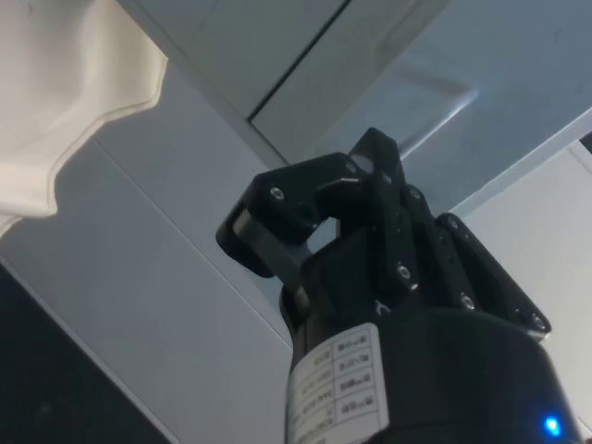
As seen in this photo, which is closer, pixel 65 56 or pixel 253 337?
pixel 65 56

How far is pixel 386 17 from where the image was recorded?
38.3cm

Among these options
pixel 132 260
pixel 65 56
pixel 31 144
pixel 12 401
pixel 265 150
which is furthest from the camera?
pixel 132 260

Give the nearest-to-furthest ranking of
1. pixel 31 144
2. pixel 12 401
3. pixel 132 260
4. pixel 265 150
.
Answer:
pixel 265 150 < pixel 31 144 < pixel 12 401 < pixel 132 260

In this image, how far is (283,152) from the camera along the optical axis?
0.46 meters

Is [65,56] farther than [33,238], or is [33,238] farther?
[33,238]

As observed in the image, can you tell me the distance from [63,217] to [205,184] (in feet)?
1.29

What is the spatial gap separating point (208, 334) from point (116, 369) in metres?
0.28

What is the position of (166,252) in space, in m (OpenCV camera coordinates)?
(-0.335, 0.053, 1.438)

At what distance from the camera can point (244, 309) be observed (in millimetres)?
1423

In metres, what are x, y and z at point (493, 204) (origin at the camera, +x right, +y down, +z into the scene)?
(0.450, -0.063, 1.301)

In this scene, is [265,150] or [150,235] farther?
[150,235]

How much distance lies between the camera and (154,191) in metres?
1.42

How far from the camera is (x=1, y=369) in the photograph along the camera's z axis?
4.369ft

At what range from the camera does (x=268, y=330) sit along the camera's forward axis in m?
1.42

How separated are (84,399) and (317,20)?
4.196 feet

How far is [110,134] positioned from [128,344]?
21.47 inches

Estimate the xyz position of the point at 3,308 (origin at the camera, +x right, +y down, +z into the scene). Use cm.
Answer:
(-74.6, 19.4, 143.8)

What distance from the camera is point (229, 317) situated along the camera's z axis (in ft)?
4.70

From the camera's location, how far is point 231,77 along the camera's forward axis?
18.17 inches

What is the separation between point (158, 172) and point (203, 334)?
0.43 m

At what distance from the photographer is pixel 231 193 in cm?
139.0

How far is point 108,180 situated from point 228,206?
319 millimetres
